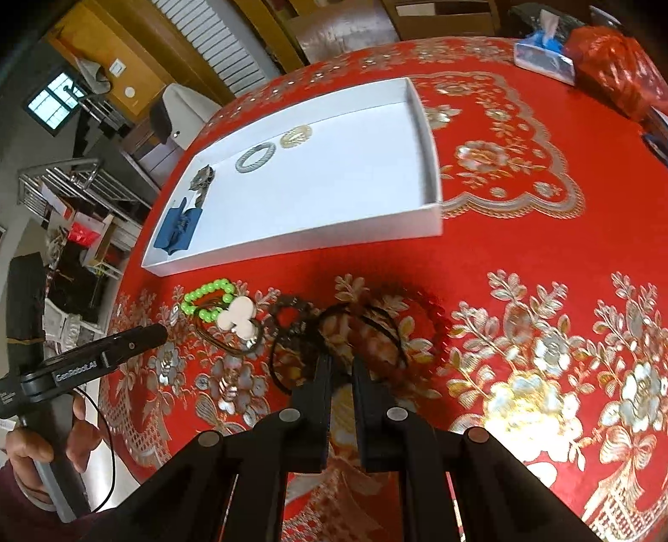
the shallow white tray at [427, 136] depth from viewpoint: 18 centimetres
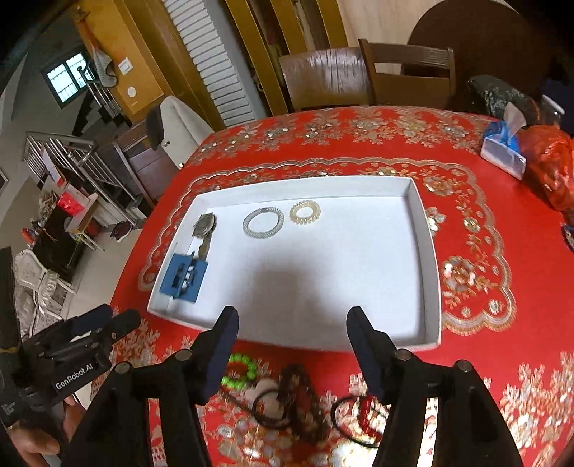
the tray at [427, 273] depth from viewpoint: 20 centimetres
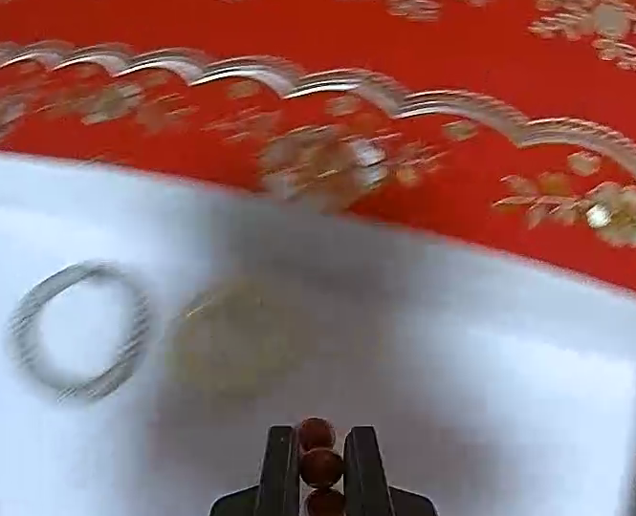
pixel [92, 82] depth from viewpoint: 29 centimetres
